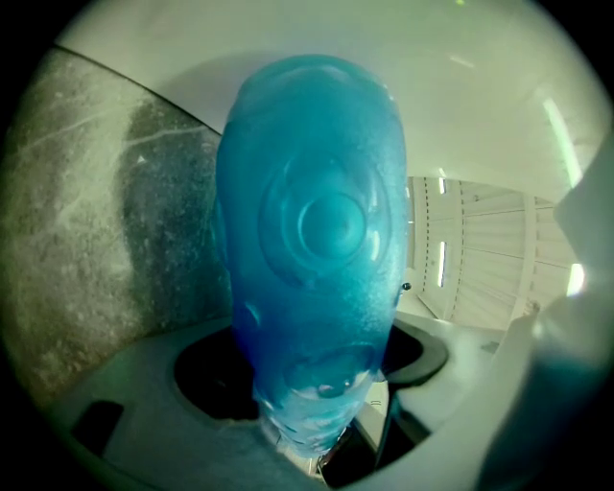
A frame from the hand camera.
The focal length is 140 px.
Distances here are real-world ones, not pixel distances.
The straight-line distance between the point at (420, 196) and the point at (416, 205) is 0.4 meters.
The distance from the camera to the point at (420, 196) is 4.1 meters.
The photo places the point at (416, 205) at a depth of 4.3 meters.
